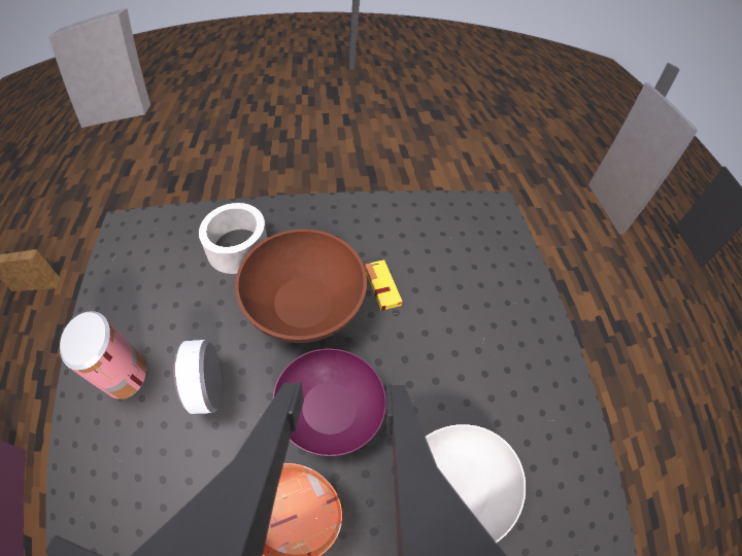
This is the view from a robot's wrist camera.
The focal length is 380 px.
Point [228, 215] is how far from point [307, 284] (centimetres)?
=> 16.8 centimetres.
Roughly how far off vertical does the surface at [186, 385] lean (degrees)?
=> 57°.
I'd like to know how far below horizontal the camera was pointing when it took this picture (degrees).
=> 55°.
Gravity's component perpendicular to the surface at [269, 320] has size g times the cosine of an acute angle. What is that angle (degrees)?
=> 44°.
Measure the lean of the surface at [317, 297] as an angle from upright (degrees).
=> 90°.
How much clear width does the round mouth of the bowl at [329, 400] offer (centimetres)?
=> 12.3 centimetres.
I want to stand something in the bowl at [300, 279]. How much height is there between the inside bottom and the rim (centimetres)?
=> 5.5 centimetres.
